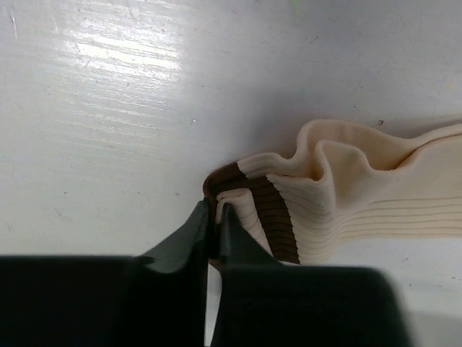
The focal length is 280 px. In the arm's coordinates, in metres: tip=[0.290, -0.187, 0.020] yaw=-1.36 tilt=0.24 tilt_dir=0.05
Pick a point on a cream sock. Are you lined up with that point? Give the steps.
Cream sock: at (355, 181)
Going straight down, the gripper lands at: (218, 190)
Error right in the image ≈ 0.067 m
Error up in the image ≈ 0.018 m
Image right, in the arm's axes = (cos(yaw), sin(yaw)) = (cos(-1.36), sin(-1.36)) = (0.209, -0.978)
Image up, in the arm's axes = (-sin(yaw), cos(yaw)) = (0.978, 0.209)
Move = error right × image right + error up × image up = 0.067 × (0.209, -0.978) + 0.018 × (0.978, 0.209) = (0.032, -0.062) m
Goal = tip + move = (0.290, -0.187) + (0.032, -0.062) = (0.322, -0.249) m
Distance to move = √(0.032² + (-0.062)²) = 0.070 m
Lined up (within 0.02 m)? 0.070 ≥ 0.02, so no
